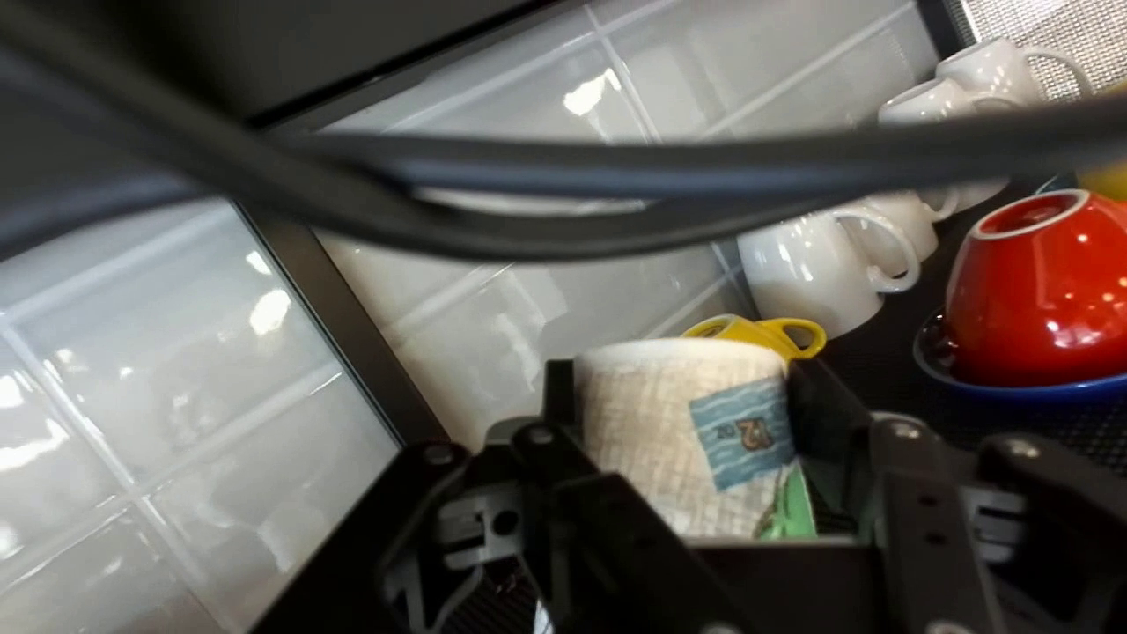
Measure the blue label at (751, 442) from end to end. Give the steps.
Physical span ~ 2.0 cm
Endpoints: (733, 387), (762, 473)
Span in pixels = sqrt((762 - 733)**2 + (473 - 387)**2) = 91 px
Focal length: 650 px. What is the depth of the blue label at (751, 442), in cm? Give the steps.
Distance = focal length * physical span / span in pixels = 650 * 2.0 / 91 = 14.3 cm
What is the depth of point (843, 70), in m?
0.595
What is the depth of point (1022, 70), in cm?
56.7
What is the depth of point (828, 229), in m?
0.443
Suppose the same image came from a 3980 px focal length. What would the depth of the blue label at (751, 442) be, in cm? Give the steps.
Distance = focal length * physical span / span in pixels = 3980 * 2.0 / 91 = 87.5 cm
